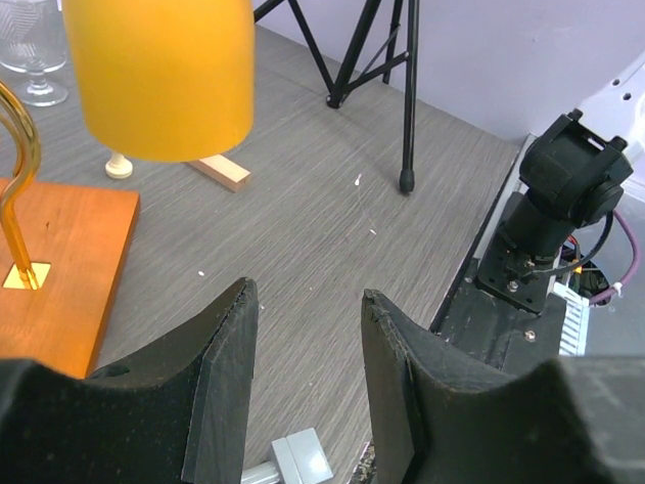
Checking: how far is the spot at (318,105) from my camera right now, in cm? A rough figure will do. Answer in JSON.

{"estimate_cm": 65}

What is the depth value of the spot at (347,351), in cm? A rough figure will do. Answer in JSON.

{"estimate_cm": 36}

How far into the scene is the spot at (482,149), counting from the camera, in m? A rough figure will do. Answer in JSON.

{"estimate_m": 0.67}

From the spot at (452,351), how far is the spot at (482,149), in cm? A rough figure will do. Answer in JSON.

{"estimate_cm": 64}

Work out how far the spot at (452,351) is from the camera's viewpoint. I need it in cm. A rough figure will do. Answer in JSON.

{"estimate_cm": 9}

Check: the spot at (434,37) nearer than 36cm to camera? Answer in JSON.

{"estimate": false}

